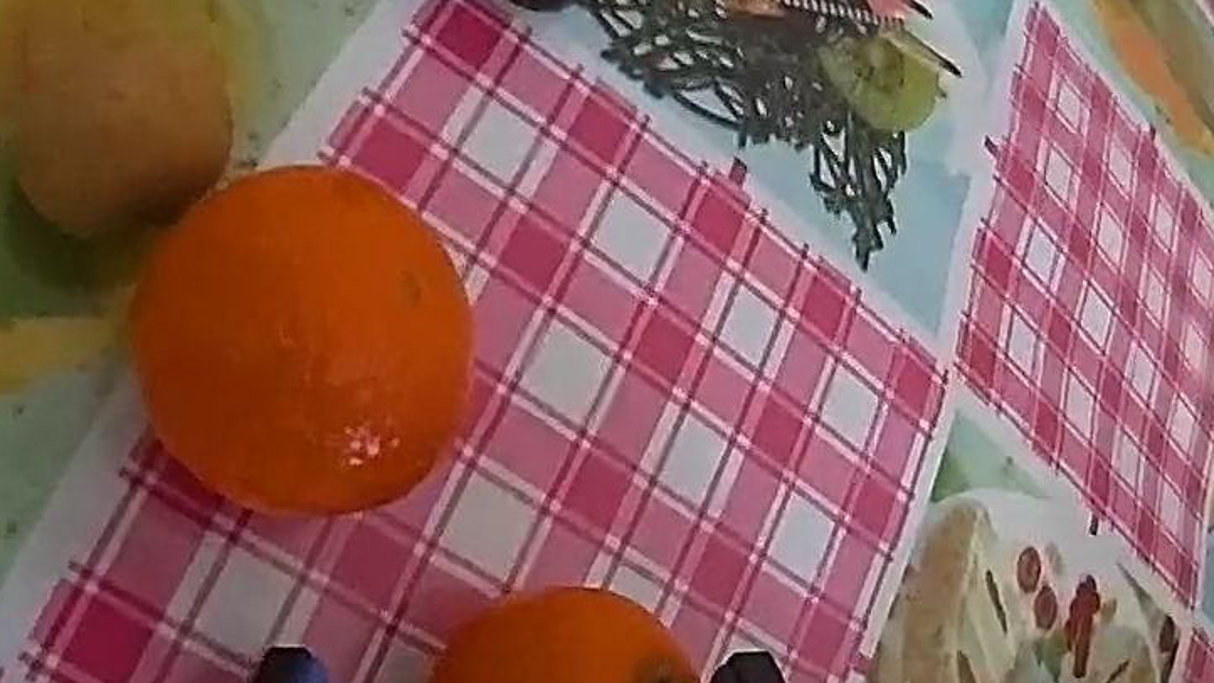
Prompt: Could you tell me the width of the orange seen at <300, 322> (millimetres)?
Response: 39

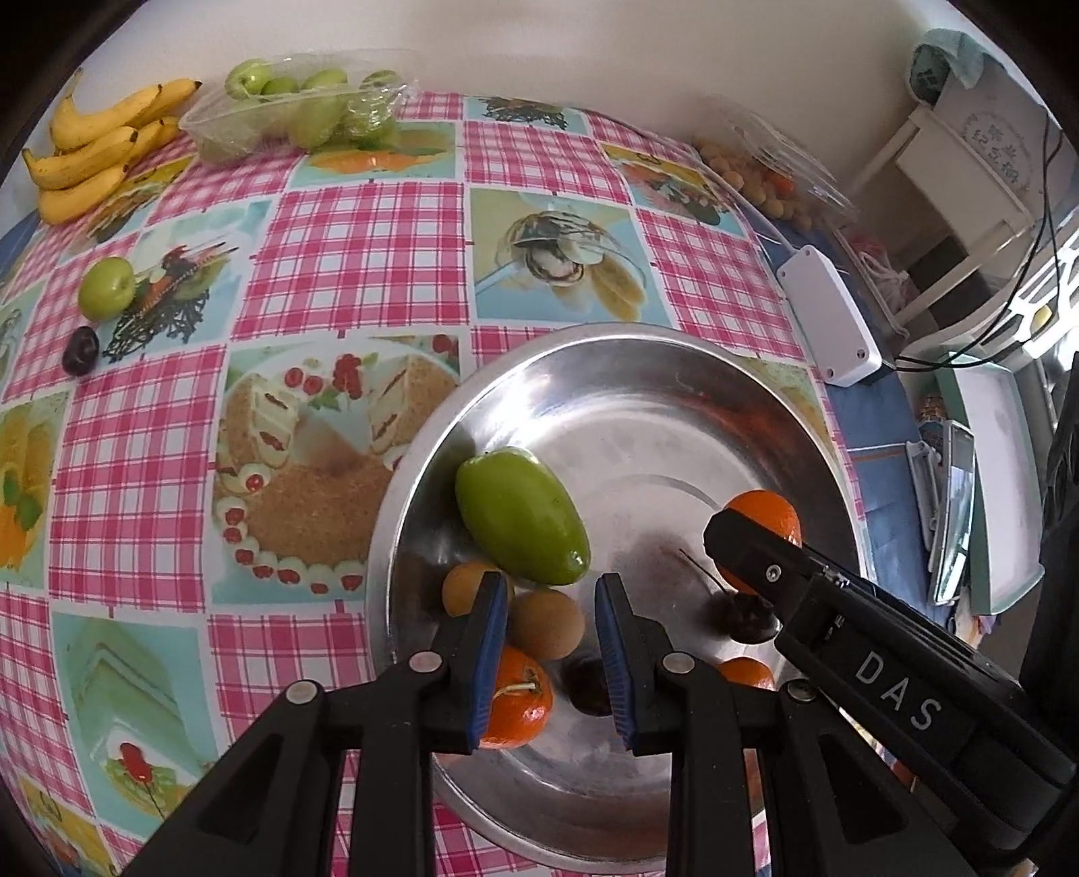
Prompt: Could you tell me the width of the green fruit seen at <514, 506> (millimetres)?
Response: 35

